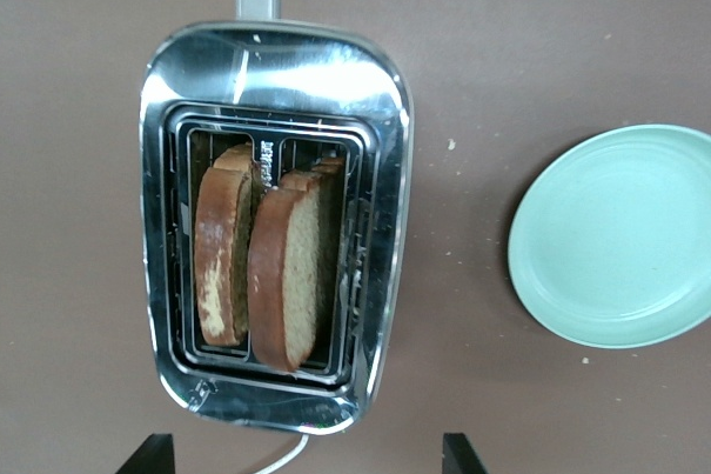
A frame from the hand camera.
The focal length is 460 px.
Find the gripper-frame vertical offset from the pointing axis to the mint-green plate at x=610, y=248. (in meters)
0.061 up
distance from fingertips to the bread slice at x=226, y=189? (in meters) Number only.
0.125
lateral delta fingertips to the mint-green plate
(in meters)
0.254 right
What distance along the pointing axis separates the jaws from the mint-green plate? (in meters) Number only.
0.249
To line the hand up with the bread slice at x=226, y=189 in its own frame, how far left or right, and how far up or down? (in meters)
0.045 left; 0.096 up
